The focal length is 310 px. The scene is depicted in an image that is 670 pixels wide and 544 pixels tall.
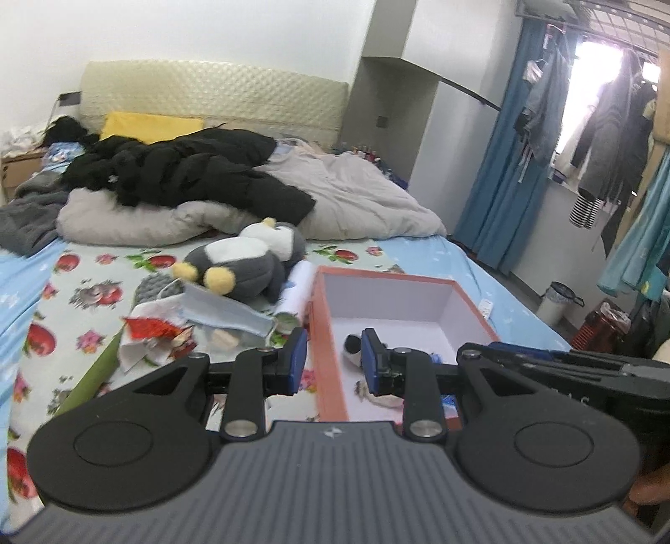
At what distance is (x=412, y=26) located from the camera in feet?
4.819

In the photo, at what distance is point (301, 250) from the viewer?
73.8cm

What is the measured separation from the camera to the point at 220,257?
1.906 feet

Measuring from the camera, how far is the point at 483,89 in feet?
6.314

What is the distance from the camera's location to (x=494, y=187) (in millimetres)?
2343

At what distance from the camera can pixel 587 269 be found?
1.757 metres

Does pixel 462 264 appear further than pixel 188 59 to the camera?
No

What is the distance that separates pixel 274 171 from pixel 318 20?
1461 millimetres

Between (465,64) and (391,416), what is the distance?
2.242 meters

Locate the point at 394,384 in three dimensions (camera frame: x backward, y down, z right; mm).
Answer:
(-101, 42, 21)

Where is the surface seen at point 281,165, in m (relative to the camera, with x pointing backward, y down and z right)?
(-1.222, -0.394, -0.218)

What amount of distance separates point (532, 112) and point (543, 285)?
1.484 meters

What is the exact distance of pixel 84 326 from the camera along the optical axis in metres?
0.436

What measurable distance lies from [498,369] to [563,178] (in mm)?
1938

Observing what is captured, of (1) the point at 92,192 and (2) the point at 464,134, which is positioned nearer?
(1) the point at 92,192

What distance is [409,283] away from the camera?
64.0 centimetres

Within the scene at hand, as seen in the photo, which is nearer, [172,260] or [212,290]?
[212,290]

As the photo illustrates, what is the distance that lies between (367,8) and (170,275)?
7.620ft

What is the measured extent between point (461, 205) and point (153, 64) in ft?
8.556

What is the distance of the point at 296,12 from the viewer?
1.618 metres

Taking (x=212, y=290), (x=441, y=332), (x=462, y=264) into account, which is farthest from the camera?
(x=462, y=264)

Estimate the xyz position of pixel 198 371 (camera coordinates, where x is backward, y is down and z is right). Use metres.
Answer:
(-0.085, 0.033, -0.041)

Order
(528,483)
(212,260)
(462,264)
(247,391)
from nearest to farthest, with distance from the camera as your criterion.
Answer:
(528,483)
(247,391)
(212,260)
(462,264)
